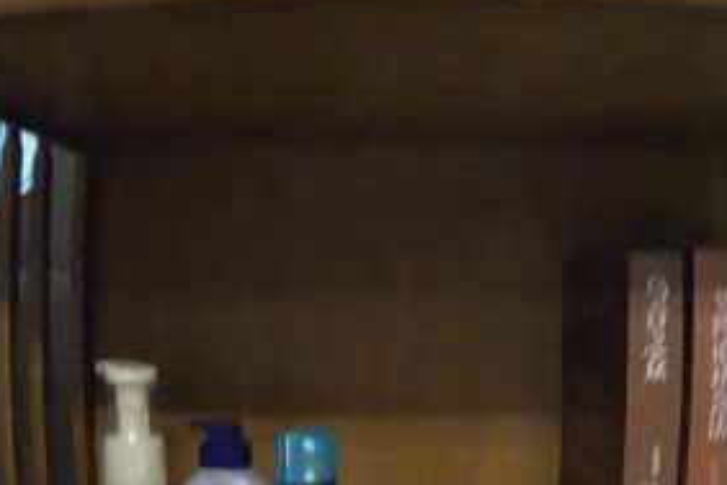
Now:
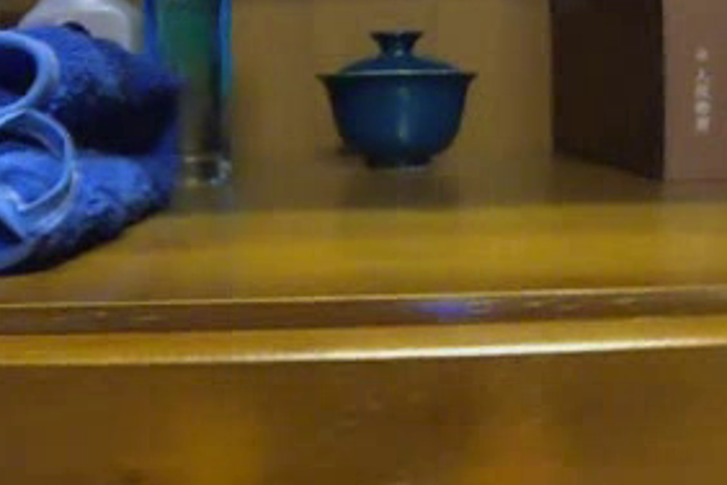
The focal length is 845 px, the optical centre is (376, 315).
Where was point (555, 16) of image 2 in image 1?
[563, 459]
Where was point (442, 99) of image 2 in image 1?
out of view
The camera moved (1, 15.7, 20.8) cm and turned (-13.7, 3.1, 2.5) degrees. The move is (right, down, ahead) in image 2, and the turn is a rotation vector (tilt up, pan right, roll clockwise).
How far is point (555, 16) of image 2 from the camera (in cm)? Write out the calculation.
In image 1: (563, 459)
Lens distortion: too large to triangulate
Estimated depth ≈ 43.4 cm
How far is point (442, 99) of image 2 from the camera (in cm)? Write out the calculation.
In image 1: out of view, so can't triangulate
Estimated depth ≈ 35.5 cm
